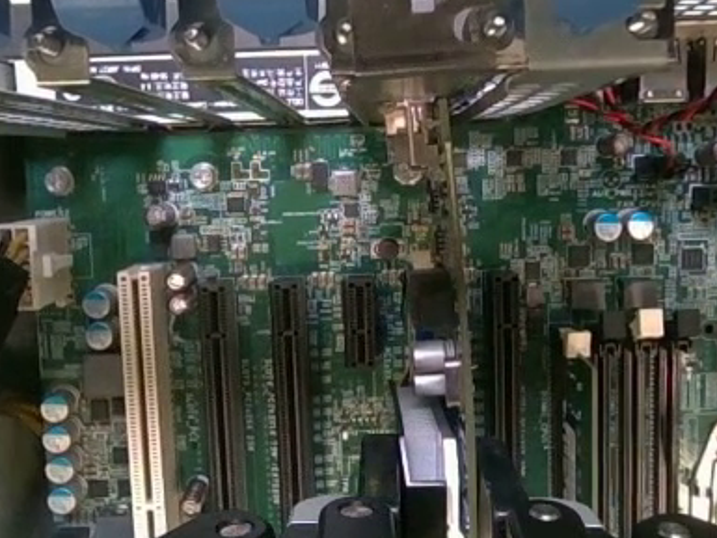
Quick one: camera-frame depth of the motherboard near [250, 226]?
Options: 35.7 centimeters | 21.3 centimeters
21.3 centimeters
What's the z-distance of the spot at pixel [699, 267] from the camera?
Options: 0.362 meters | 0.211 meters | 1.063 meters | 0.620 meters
0.211 meters
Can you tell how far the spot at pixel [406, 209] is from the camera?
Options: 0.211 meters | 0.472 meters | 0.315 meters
0.211 meters
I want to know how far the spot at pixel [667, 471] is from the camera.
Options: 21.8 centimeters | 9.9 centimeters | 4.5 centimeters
21.8 centimeters
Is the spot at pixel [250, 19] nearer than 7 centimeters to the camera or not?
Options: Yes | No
No
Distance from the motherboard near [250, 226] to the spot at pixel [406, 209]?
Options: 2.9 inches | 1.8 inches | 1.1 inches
1.8 inches
